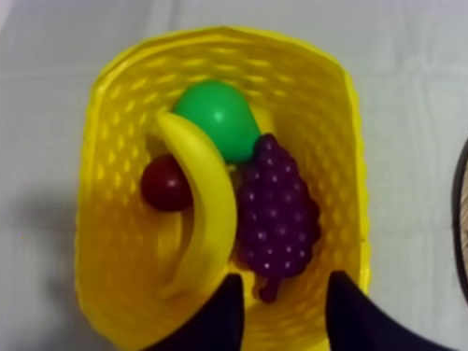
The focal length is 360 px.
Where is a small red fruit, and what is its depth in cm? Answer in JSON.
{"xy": [164, 183], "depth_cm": 27.1}
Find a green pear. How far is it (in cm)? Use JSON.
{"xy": [217, 117], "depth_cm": 26.7}
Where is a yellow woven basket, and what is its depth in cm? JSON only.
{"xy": [105, 187], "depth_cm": 23.6}
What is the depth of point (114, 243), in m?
0.24
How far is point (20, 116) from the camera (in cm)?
31.9
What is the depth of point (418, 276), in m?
0.32
